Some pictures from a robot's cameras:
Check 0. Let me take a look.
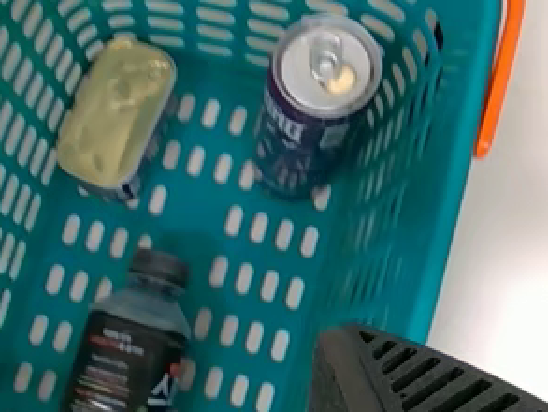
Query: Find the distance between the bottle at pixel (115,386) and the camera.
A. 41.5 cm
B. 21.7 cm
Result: A
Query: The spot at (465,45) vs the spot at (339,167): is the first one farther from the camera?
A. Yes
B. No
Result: B
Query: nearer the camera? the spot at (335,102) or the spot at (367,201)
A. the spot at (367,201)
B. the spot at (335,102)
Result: B
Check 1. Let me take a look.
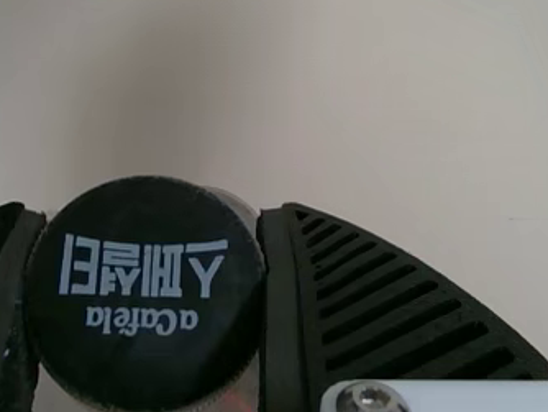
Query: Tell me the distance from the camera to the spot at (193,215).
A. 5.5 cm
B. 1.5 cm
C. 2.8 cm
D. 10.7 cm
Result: D
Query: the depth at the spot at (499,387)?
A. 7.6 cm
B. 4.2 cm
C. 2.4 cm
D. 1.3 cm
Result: A
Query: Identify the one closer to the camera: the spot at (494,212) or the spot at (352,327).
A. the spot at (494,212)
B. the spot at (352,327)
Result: B
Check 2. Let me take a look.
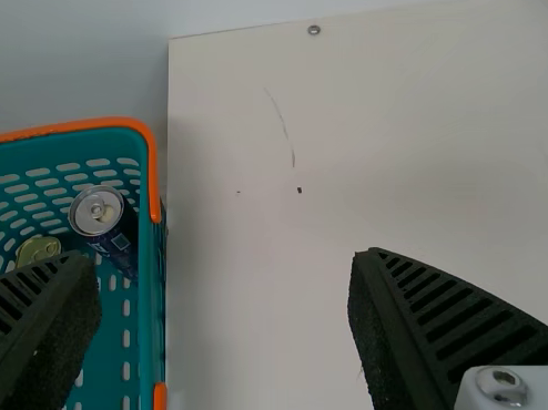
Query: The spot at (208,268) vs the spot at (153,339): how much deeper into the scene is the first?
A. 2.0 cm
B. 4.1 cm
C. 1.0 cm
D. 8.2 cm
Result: D
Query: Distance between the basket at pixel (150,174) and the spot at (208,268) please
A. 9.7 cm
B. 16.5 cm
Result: A
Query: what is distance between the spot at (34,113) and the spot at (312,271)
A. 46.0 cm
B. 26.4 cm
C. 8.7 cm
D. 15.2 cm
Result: A
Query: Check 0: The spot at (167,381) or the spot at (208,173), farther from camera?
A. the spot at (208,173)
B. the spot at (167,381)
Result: A
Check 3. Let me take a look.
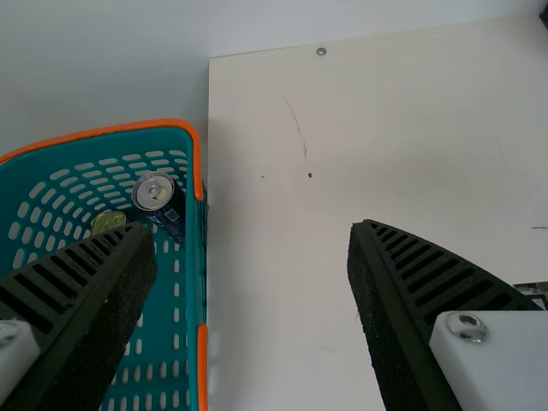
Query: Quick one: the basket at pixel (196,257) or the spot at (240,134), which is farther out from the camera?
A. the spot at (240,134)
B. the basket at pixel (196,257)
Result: A
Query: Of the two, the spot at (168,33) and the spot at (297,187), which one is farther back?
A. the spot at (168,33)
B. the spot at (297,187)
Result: A
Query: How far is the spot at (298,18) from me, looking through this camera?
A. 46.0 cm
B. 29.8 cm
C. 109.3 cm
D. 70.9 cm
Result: A
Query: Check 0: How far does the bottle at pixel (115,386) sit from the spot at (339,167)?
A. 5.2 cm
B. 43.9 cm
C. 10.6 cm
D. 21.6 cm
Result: D
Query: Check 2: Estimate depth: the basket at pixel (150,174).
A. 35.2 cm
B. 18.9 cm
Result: A
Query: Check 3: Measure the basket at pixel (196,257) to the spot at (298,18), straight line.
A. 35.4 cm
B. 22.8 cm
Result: A
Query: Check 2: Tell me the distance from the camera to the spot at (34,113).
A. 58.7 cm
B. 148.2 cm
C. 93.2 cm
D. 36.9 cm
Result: A
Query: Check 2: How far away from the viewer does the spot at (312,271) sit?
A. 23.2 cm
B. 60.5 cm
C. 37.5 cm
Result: C
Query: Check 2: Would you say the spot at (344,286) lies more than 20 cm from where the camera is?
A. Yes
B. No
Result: A
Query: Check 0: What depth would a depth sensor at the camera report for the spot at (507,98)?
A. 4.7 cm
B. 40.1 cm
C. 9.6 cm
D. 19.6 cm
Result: B
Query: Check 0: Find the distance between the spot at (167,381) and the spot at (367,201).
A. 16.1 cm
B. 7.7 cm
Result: A
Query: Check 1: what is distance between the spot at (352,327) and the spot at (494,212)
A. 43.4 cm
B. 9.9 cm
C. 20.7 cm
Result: C
